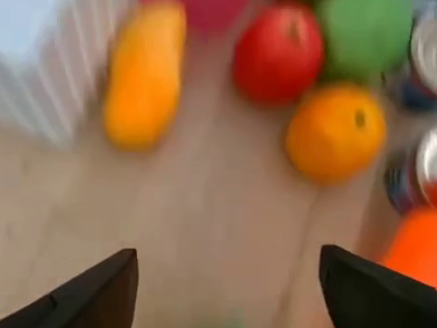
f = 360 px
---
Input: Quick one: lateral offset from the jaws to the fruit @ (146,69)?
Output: left by 44 millimeters
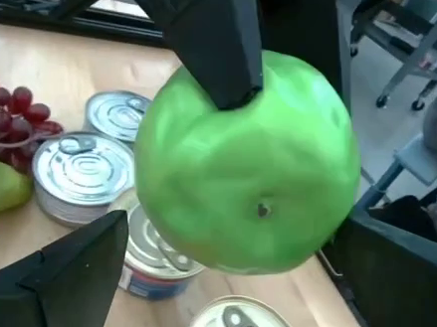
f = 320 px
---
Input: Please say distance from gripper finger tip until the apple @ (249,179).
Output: approximately 29 millimeters
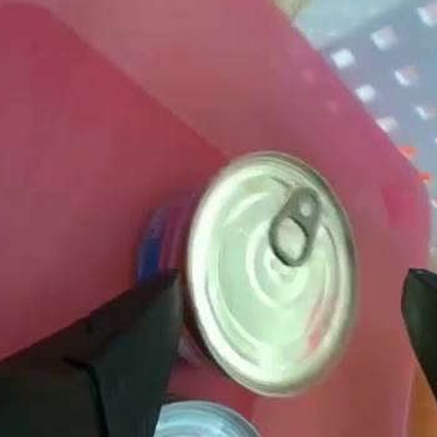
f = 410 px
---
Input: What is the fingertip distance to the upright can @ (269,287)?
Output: approximately 23 millimeters
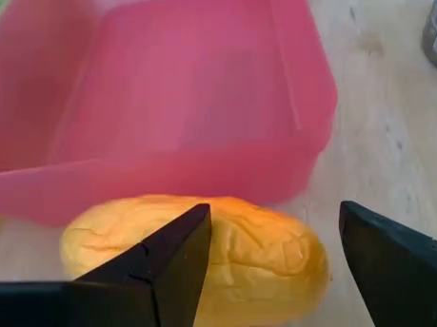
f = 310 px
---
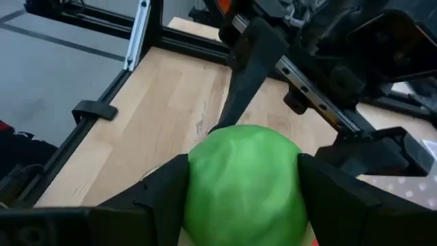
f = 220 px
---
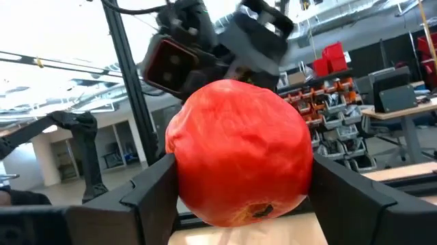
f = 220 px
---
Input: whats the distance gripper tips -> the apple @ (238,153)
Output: approximately 25 millimeters
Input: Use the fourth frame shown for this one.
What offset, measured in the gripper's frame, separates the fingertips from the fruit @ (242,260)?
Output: left by 11 millimeters, down by 6 millimeters, back by 19 millimeters
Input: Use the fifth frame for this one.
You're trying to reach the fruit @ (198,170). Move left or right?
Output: left
